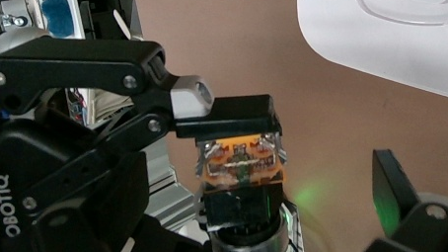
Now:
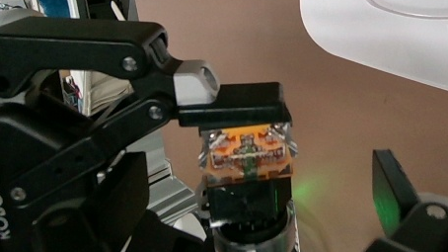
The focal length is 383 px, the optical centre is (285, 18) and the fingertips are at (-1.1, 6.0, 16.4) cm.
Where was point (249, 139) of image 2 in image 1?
[241, 148]
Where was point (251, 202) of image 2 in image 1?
[244, 207]
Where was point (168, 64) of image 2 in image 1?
[165, 81]
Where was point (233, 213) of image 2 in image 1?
[228, 218]
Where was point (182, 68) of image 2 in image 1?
[178, 84]
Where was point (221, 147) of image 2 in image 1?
[216, 156]
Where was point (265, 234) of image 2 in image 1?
[259, 237]
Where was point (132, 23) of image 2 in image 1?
[132, 41]
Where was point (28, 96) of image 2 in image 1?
[37, 112]
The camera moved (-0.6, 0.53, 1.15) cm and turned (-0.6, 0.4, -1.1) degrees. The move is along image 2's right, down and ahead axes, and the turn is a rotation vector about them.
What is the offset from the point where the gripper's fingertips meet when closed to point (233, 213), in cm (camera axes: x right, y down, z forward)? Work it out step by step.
In image 1: (228, 218)
Lens distortion: small
Corrected for the turn = (228, 218) rotated by (0.6, -0.4, 1.1) degrees = (222, 212)
Shift in x = 222 - 233 = -11 px
Pixels from centre = 222 - 285 = -63 px
Depth = (focal length · move right - pixels from centre · move ahead) / shift = (383 · (-0.6) - (-63) · 1.15) / (-11) = (-229.8 - (-72.45)) / (-11) = -157.35 / (-11) = 14.3 cm
Right of the camera = (x - centre x) · depth / focal length = (233 - 285) · 14.3 / 383 = -1.9 cm
Down from the camera = (y - centre y) · depth / focal length = (213 - 18) · 14.3 / 383 = 7.3 cm
Offset = (right, down, depth) - fingertips = (-1.9, 7.3, 14.3) - (-1.1, 6.0, 16.4) = (-0.8, 1.3, -2.1) cm
Between the fingers? maybe
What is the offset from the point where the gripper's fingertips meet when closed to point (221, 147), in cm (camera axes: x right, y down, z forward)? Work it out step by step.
In image 1: (216, 156)
Lens distortion: small
Corrected for the turn = (216, 156) rotated by (0.6, -0.4, 1.1) degrees = (211, 150)
Shift in x = 211 - 221 = -10 px
Pixels from centre = 211 - 285 = -74 px
Depth = (focal length · move right - pixels from centre · move ahead) / shift = (383 · (-0.6) - (-74) · 1.15) / (-10) = (-229.8 - (-85.1)) / (-10) = -144.7 / (-10) = 14.5 cm
Right of the camera = (x - centre x) · depth / focal length = (221 - 285) · 14.5 / 383 = -2.4 cm
Down from the camera = (y - centre y) · depth / focal length = (147 - 18) · 14.5 / 383 = 4.9 cm
Offset = (right, down, depth) - fingertips = (-2.4, 4.9, 14.5) - (-1.1, 6.0, 16.4) = (-1.3, -1.1, -1.9) cm
Between the fingers? maybe
